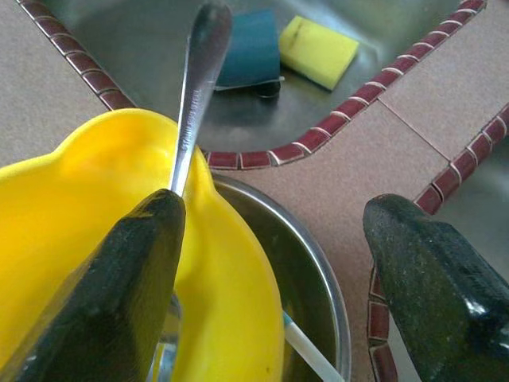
Before I do anything, I need to know how wide the yellow sponge is.
(a) 9.7 cm (b) 17.5 cm (c) 3.0 cm (d) 5.4 cm
Answer: (a)
Which sits further from the lens, the yellow bowl or the yellow sponge?
(a) the yellow bowl (b) the yellow sponge
Answer: (b)
Compute the norm of the vector from the yellow bowl at (64, 196) to the yellow sponge at (315, 51).
(a) 20.6 cm (b) 37.5 cm (c) 68.3 cm
Answer: (b)
